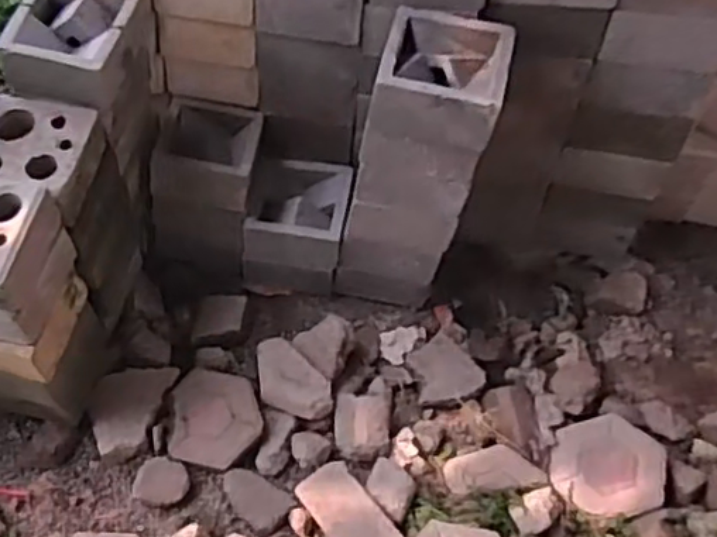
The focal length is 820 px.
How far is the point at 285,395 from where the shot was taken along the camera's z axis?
1.63m

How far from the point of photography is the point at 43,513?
1467mm

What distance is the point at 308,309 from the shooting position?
1803 mm

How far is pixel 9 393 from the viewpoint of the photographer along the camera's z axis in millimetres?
1461

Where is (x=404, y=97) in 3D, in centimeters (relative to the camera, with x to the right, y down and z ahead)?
(6.2, -26.6, 137.3)

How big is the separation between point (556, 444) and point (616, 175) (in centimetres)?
53.8

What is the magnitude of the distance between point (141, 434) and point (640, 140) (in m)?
1.09

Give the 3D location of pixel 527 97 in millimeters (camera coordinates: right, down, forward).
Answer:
(291, -304, 1626)

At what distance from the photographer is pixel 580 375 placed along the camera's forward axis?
5.783ft

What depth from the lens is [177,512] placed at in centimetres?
150.9

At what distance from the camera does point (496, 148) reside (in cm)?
172.4

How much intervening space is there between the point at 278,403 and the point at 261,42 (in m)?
0.70

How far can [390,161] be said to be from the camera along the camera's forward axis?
1513 millimetres

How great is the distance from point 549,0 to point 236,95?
0.59 metres

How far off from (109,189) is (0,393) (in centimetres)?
44.0

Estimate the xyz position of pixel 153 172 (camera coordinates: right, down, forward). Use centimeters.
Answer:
(-41.4, -19.2, 162.7)

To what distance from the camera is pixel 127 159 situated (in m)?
1.55
